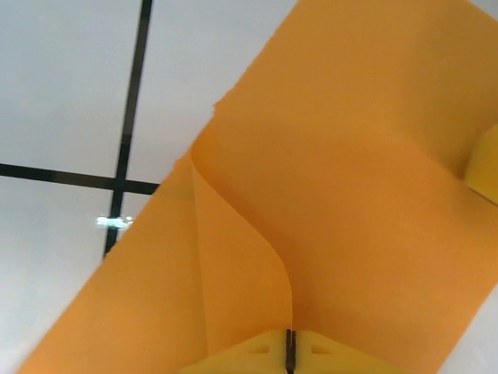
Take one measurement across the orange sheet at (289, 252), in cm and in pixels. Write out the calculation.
Actual size ≈ 10.5 cm
Edge pixels: (175, 167), (440, 365)
Apparent size = √((440 − 175)² + (365 − 167)²) = 331 px
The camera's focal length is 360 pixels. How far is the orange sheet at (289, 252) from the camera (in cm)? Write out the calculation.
Depth = focal length × actual size / apparent size = 360 × 10.5 / 331 = 11.4 cm
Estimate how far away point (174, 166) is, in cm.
11.6
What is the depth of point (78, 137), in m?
0.12
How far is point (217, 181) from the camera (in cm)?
11.5
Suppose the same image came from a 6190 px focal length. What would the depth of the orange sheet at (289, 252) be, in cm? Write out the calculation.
Depth = focal length × actual size / apparent size = 6190 × 10.5 / 331 = 196.4 cm
